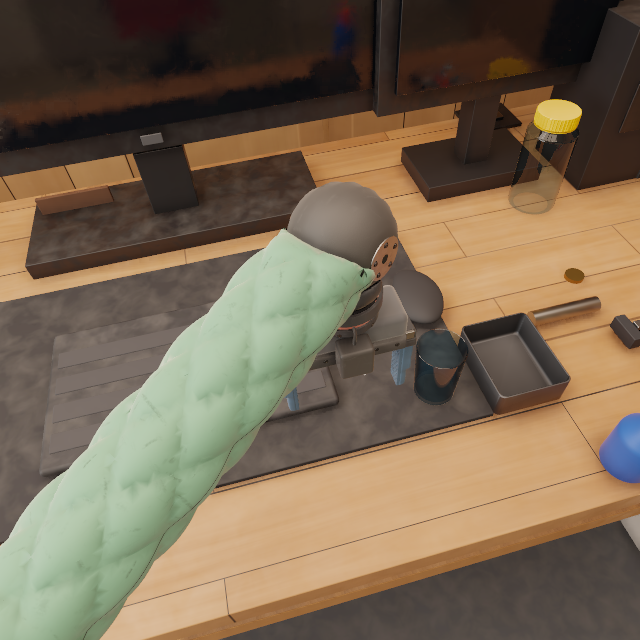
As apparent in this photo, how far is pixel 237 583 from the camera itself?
26.76 inches

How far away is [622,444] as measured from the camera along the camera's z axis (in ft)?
2.29

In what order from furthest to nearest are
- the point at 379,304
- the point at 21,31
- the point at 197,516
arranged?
the point at 21,31 → the point at 197,516 → the point at 379,304

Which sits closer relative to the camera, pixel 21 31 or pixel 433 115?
pixel 21 31

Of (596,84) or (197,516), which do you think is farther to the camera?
(596,84)

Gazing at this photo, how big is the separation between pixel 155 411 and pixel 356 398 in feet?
1.80

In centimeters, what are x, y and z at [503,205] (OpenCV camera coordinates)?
(41.7, -26.0, 116.2)

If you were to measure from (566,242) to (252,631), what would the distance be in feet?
3.90

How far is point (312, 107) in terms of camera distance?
103.4 cm

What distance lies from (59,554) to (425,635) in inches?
48.84

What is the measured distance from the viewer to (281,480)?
2.522 feet

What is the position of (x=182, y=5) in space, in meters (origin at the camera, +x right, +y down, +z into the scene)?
(-0.226, -0.517, 0.841)

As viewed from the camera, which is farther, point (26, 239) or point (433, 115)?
point (433, 115)

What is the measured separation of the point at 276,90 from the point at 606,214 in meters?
0.76

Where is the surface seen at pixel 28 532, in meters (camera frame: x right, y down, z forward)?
(-0.171, 0.125, 0.301)

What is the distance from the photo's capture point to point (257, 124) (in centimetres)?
103.1

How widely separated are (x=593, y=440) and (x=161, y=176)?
94.4 cm

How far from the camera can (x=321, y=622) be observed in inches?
50.96

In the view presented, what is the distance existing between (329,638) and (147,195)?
3.818ft

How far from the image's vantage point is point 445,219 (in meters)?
1.14

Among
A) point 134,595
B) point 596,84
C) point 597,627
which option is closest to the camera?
point 134,595

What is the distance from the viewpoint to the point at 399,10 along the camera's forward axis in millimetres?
897

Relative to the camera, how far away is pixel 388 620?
128.9cm
